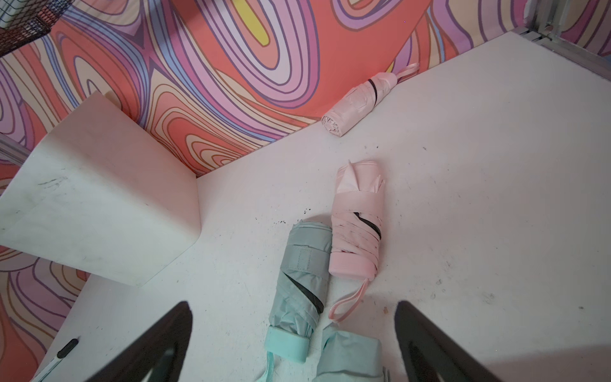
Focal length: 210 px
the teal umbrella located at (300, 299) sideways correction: 5 millimetres right.
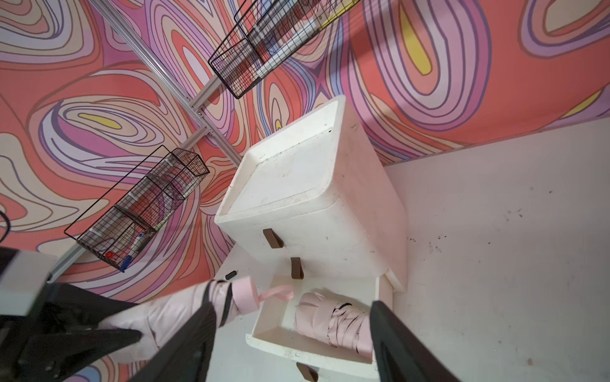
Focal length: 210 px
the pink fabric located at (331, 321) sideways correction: 61 millimetres right.
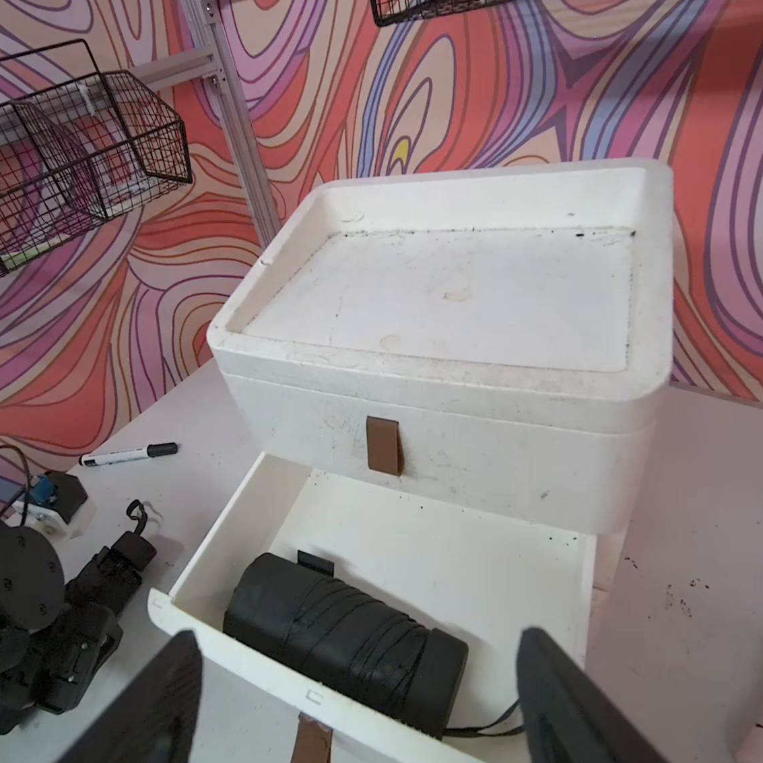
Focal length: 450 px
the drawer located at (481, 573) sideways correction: 84 millimetres right.
